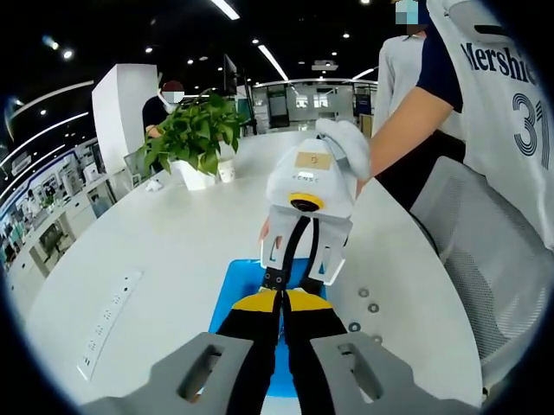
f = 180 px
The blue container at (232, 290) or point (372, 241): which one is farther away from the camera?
point (372, 241)
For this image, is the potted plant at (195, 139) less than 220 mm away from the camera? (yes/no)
no
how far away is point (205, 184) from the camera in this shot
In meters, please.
about 0.615 m
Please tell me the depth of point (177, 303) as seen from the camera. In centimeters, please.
about 22.5 cm
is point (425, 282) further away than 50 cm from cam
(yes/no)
no
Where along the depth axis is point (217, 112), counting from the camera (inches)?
about 20.0 in
